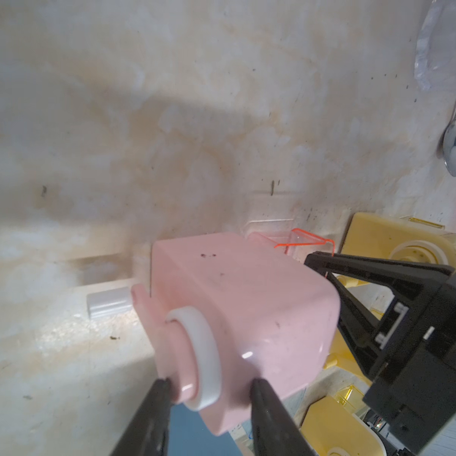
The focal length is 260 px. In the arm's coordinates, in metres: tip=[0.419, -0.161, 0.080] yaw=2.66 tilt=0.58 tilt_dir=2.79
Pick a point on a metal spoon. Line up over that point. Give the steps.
Metal spoon: pixel (451, 138)
Where the gripper would land: (199, 380)
Offset right in the image ≈ 0.363 m
Offset up in the image ≈ 0.067 m
Image right, in the arm's axes = (cos(yaw), sin(yaw)) = (cos(2.66), sin(2.66)) = (-0.886, 0.463)
Image up, in the arm's axes = (-sin(yaw), cos(yaw)) = (-0.463, -0.886)
Move = offset right × image right + offset up × image up = 0.363 × (-0.886, 0.463) + 0.067 × (-0.463, -0.886) = (-0.353, 0.109) m
Target = tip + move = (0.419, -0.161) + (-0.353, 0.109) = (0.066, -0.052) m
Distance to move = √((-0.353)² + 0.109²) = 0.369 m
Lined up before the move (within 0.02 m)? 0.369 ≥ 0.02, so no
